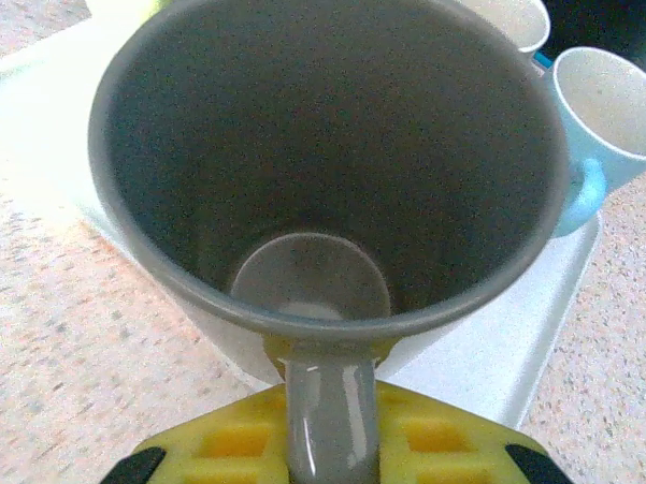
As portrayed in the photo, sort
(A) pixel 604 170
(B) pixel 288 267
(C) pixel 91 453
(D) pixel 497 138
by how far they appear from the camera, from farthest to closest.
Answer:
(A) pixel 604 170, (C) pixel 91 453, (B) pixel 288 267, (D) pixel 497 138

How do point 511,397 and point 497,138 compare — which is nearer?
point 497,138

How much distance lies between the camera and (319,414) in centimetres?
6.2

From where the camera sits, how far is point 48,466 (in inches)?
7.50

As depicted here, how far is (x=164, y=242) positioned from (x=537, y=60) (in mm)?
475

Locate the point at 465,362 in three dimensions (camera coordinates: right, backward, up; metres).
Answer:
(0.088, -0.257, -0.074)

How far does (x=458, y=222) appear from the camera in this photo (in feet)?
0.330

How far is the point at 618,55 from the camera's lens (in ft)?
1.327

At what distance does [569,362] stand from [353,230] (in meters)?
0.214

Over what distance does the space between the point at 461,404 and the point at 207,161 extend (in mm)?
210

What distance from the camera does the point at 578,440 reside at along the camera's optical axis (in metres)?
0.254

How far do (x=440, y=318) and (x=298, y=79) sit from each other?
7.4 cm

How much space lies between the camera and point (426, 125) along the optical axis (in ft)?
0.335

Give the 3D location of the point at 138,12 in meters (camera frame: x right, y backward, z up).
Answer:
(-0.104, -0.237, 0.130)

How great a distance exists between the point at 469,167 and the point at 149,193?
2.69 inches

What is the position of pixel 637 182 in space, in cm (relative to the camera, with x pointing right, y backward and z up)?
(28.3, -37.2, 5.3)

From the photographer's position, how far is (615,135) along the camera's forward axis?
0.259 m

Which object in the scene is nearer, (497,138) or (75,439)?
(497,138)

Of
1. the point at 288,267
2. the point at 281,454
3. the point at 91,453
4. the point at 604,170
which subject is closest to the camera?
the point at 281,454

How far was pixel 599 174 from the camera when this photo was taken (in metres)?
0.218

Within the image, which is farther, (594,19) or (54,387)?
(594,19)

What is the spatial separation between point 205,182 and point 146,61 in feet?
0.132

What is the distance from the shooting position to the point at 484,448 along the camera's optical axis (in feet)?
0.202
